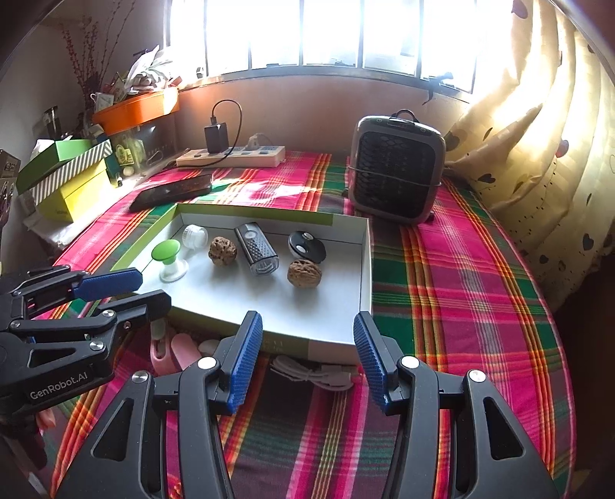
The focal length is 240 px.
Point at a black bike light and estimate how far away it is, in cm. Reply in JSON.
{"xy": [256, 248], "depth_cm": 22.1}
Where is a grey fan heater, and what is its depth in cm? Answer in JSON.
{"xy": [398, 169], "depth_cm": 25.2}
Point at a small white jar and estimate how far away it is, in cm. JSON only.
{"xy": [194, 235], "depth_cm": 24.0}
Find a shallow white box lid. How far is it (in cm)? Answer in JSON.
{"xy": [269, 303], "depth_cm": 20.3}
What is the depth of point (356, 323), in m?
0.113
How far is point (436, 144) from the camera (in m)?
0.219
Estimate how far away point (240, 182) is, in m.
0.391
